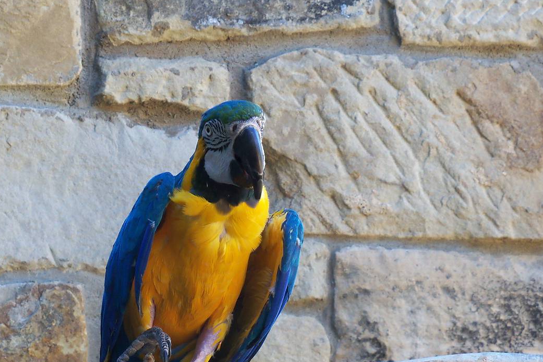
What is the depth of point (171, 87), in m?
2.94
